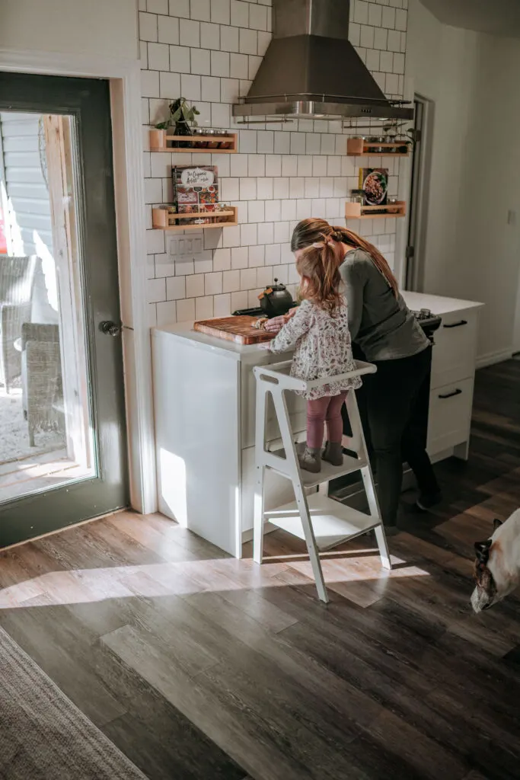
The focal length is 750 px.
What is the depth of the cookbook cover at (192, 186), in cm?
326.2
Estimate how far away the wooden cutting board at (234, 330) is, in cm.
318.4
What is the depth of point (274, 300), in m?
3.47
